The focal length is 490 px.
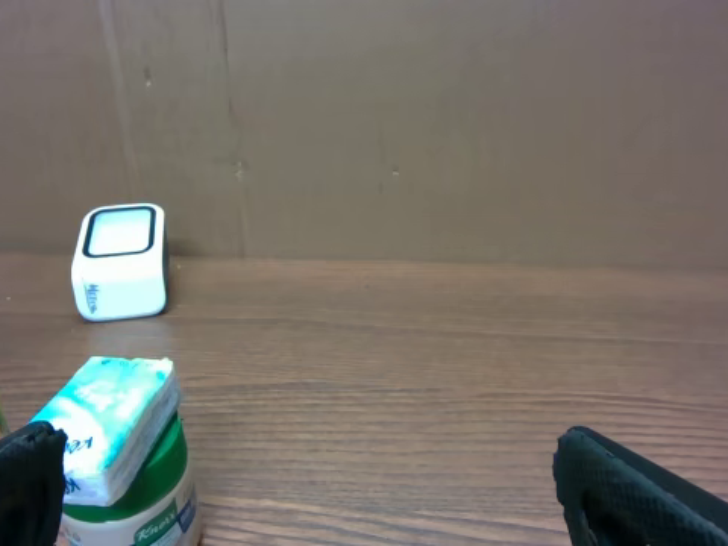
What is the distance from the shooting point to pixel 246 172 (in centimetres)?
59.9

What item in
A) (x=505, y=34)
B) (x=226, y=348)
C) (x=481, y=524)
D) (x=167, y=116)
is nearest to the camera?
(x=481, y=524)

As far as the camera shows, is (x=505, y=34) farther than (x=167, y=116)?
No

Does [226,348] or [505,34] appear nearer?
[226,348]

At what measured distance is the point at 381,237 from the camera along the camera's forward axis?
0.628 m

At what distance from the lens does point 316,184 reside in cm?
60.1

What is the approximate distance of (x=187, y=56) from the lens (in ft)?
1.780

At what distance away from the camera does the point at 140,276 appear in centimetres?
47.4

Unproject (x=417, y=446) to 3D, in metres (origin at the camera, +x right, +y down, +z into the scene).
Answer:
(0.037, 0.121, 0.348)

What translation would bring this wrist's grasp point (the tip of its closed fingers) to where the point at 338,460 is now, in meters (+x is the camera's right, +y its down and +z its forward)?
(-0.009, 0.093, 0.240)

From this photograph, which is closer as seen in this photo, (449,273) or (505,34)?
(505,34)

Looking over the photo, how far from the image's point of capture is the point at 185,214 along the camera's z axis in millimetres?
628

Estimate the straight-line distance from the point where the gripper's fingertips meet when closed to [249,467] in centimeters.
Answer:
25.9

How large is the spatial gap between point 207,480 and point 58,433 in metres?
0.255

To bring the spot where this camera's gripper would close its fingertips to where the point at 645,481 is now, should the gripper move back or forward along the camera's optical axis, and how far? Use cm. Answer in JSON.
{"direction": "back", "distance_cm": 1.8}

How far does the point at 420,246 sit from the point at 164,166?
340 mm

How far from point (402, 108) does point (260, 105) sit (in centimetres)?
16.4

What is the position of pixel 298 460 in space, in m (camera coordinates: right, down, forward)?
(-0.046, 0.128, 0.333)

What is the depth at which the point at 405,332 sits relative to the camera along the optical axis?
48.1 cm

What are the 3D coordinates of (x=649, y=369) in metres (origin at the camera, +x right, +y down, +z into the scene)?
(0.241, 0.082, 0.438)

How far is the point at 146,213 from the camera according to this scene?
535mm

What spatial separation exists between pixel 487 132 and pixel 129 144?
0.432 metres

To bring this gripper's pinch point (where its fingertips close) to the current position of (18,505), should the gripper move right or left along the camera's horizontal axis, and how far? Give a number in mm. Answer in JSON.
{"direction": "left", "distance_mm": 46}

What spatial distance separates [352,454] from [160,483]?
146 mm

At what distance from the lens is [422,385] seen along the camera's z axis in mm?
409

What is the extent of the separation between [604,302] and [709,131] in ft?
0.707

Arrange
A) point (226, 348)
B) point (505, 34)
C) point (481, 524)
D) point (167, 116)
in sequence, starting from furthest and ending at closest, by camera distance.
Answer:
point (167, 116), point (505, 34), point (226, 348), point (481, 524)
